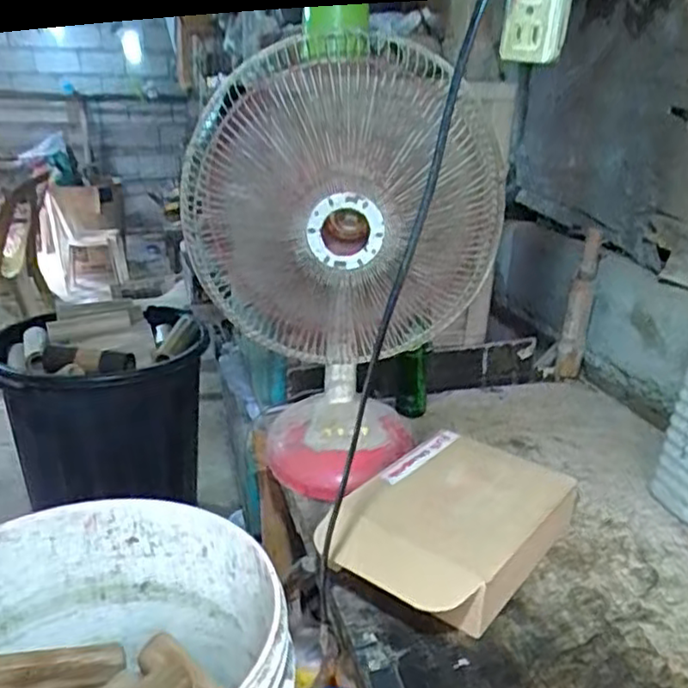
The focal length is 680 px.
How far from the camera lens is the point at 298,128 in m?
0.782

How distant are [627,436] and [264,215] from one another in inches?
29.06

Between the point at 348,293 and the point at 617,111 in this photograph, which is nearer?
the point at 348,293

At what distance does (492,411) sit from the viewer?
1.226 m

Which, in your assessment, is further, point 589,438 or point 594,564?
point 589,438

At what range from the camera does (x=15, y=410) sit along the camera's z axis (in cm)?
144.1

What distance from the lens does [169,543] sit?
900mm

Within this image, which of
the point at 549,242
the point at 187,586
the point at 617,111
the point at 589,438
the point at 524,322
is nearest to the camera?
the point at 187,586

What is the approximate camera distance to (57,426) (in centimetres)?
144.8

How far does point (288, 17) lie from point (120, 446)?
968 mm

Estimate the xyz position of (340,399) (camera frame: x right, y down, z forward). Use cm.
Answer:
(-0.5, 8.8, 107.6)

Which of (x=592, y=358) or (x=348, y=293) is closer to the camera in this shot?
(x=348, y=293)

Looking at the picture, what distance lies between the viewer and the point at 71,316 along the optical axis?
1.561 meters

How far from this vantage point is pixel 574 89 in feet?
4.476

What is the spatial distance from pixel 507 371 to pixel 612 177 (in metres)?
0.455

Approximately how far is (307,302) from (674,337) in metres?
0.714

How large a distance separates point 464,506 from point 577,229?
0.876 m

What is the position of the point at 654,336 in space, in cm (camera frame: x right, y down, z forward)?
(57.8, -1.4, 126.8)

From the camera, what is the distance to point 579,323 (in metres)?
1.321

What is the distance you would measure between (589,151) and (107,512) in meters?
1.164

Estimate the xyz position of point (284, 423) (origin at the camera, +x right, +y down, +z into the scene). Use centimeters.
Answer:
(-9.6, 12.8, 109.6)

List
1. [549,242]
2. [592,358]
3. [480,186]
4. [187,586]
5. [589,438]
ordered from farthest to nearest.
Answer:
[549,242], [592,358], [589,438], [187,586], [480,186]

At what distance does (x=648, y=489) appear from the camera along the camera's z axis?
100.4 cm
